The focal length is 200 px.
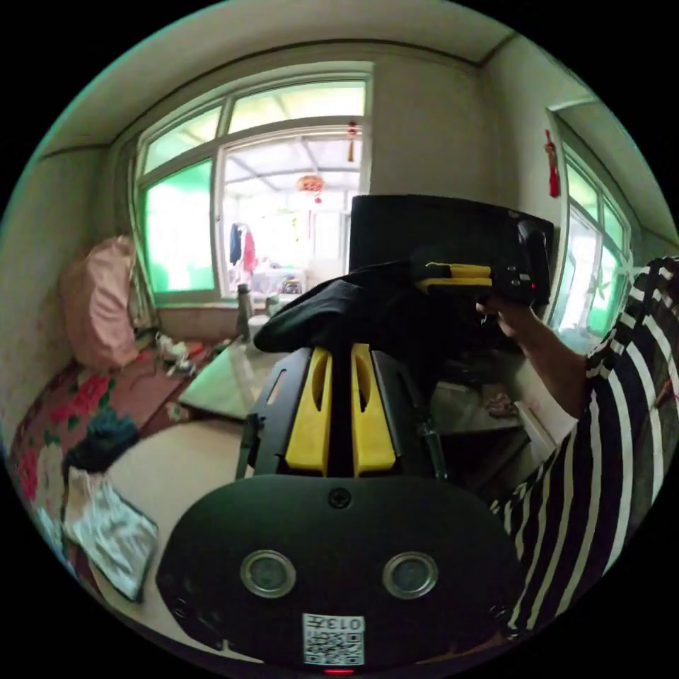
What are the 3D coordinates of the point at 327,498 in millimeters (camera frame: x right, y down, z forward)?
(-4, 43, 46)

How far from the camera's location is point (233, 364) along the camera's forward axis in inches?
34.26

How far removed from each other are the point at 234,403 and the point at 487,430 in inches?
38.04

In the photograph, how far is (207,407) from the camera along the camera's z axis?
0.63 m

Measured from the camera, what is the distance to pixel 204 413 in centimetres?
65.5

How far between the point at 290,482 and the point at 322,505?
0.01m

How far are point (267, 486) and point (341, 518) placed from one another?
2.3 centimetres

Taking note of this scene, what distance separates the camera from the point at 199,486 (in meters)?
0.41

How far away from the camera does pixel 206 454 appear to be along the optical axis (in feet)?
1.69

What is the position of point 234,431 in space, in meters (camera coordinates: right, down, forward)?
(-0.397, 0.314, 0.620)

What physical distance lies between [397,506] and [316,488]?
0.02m

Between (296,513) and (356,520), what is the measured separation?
16mm

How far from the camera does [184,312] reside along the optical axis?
1296mm

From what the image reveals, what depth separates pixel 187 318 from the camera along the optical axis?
4.309 feet

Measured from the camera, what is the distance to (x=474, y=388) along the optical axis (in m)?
0.79

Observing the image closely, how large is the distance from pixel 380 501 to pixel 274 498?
0.03 m

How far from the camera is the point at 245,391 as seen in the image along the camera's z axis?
0.73 meters

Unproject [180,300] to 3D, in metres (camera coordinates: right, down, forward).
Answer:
(-1.438, -0.396, 1.378)
